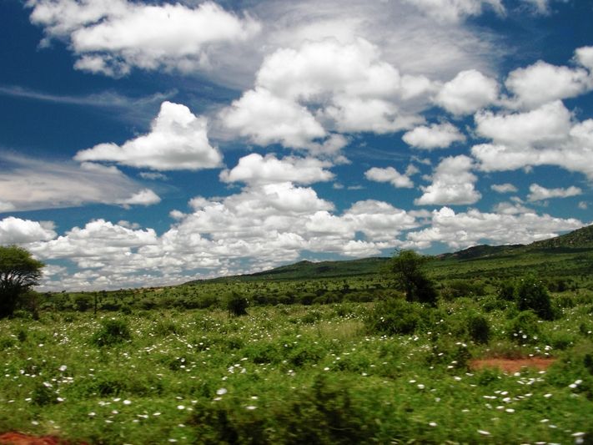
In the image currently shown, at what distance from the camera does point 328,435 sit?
6087 millimetres

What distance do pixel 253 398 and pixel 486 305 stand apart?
85.9 feet

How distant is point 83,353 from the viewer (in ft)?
54.2

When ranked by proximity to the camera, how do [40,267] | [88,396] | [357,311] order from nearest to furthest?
[88,396], [357,311], [40,267]

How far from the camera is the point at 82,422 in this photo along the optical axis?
7871 mm

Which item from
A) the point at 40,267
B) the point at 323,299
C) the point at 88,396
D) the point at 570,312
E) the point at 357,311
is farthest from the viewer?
the point at 323,299

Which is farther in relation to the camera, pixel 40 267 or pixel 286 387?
pixel 40 267

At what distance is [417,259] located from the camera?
3936 centimetres

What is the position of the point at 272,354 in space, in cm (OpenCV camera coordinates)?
(-74, 406, 1394)

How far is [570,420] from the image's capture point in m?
6.30

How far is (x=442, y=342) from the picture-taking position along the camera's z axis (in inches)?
522

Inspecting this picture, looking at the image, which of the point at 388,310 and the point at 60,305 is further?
the point at 60,305

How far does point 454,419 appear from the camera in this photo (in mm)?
6962

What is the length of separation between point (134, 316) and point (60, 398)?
32486mm

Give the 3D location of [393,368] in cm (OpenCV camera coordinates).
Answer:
(254, 383, 1182)

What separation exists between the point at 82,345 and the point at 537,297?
23.4 meters

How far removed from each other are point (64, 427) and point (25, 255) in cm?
4891

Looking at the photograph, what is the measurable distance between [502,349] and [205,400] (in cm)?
1028

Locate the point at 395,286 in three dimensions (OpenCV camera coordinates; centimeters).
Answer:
(919, 597, 4170)

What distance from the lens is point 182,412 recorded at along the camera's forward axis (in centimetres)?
806

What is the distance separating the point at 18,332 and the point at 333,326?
1479cm

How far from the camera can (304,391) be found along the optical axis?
21.9ft
